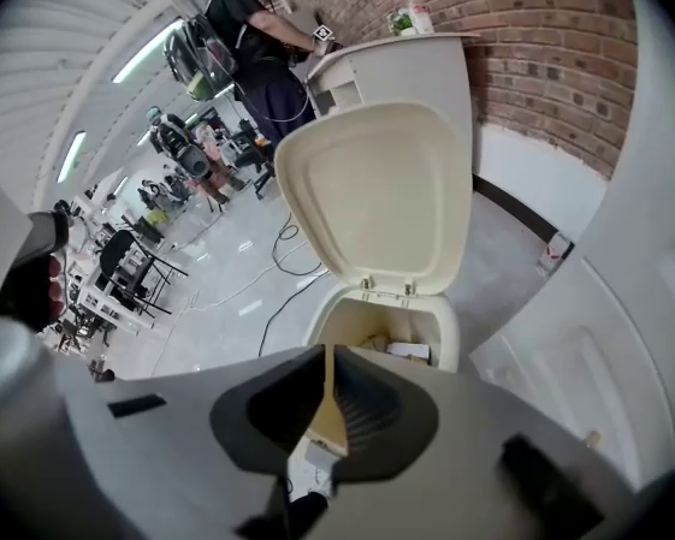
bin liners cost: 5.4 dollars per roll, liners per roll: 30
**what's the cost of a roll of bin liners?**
a roll of bin liners costs 5.4 dollars.

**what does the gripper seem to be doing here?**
it looks like it's working at a cream bin, maybe to drop something in or take something out.

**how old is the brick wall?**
i can't tell its age from the photo.

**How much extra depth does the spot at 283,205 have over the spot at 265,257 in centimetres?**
35.1 centimeters

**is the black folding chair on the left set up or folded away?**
it's set up, standing on the floor.

